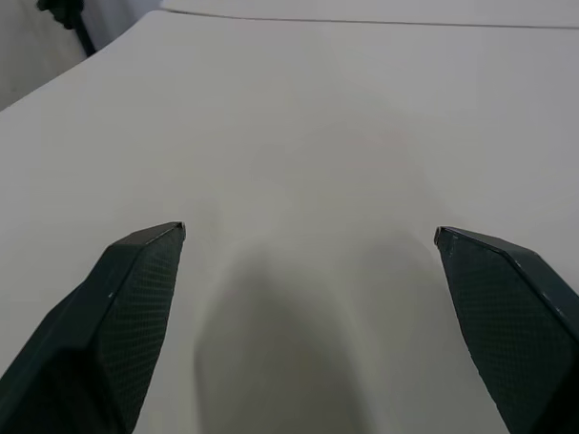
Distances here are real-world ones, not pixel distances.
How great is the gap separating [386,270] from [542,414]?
5.3 centimetres

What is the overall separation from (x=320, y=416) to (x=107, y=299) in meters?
0.056

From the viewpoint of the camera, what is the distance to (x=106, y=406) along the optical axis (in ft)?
0.200

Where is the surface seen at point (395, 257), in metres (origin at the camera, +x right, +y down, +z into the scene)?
(0.031, 0.012, 0.112)

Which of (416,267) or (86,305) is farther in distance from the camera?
(416,267)

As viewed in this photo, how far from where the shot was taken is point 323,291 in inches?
4.29

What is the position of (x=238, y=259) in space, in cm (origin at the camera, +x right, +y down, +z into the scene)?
(-1.6, 1.4, 12.1)

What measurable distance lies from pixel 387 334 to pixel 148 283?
0.060 m

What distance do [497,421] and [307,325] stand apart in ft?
0.156

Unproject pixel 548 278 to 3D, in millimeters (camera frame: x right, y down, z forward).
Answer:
(46, 11, 67)

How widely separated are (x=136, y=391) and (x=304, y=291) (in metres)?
0.053

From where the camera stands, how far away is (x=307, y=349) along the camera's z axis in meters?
0.098

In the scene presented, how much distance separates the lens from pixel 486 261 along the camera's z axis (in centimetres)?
7.8

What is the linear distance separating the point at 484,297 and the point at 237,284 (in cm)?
6.7

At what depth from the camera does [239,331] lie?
0.341 ft

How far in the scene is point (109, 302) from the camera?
0.198ft

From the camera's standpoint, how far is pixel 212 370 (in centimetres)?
9.7

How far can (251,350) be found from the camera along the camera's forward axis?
0.100m

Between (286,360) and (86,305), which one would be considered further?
(286,360)

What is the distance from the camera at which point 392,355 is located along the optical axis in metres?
0.092

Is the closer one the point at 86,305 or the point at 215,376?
the point at 86,305
